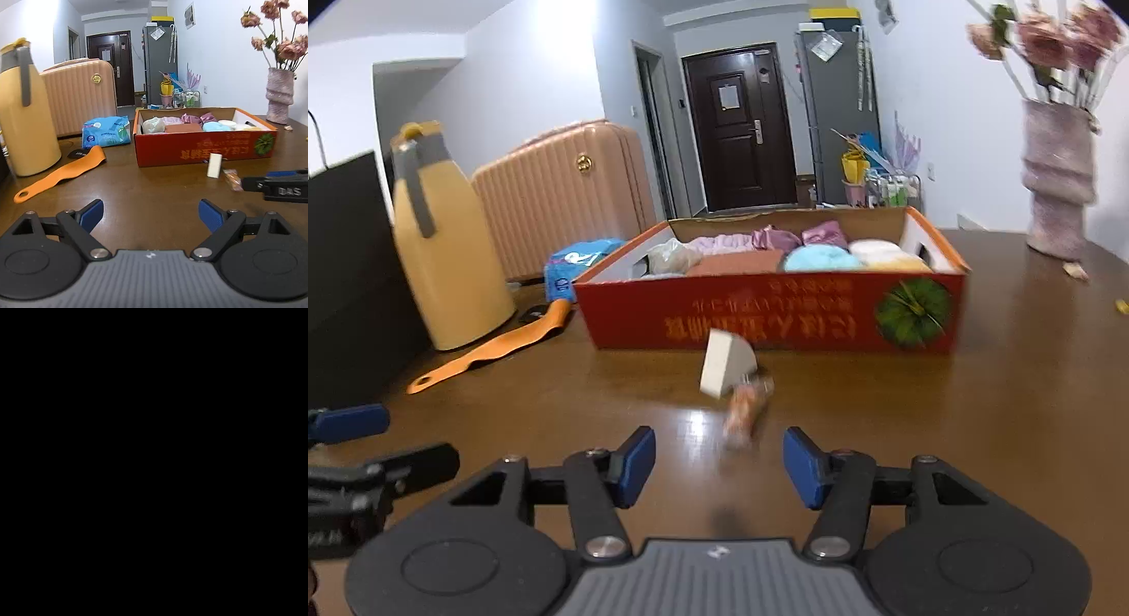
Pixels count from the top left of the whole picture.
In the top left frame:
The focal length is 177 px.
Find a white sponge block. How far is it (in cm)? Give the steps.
Pixel: (213, 165)
Edges: (212, 178), (216, 153)
Size in the image = √((216 - 212)² + (178 - 153)²) = 25 px
Real size ≈ 4.5 cm
Distance from the camera = focal length × real size / size in the image = 177 × 4.5 / 25 = 31.9 cm
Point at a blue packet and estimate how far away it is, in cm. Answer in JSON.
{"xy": [106, 131], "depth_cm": 44.4}
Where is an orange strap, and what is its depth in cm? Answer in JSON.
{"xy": [62, 172], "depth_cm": 34.2}
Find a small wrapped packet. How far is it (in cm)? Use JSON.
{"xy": [233, 180], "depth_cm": 28.0}
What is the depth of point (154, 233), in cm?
21.0
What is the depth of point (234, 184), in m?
0.273
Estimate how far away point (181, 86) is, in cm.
227.8
